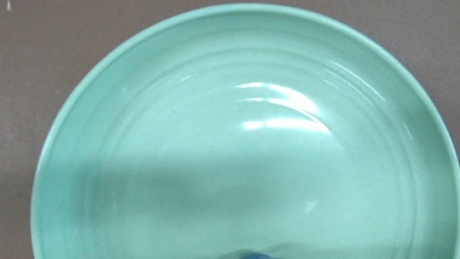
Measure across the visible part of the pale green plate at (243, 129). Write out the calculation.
Real size: about 18.7 cm
Edge pixels: (37, 170), (459, 171)
Apparent size = sqrt((459 - 37)^2 + (171 - 170)^2) = 422 px
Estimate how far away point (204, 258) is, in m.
0.17
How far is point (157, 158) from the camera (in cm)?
16.6
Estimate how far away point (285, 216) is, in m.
0.17
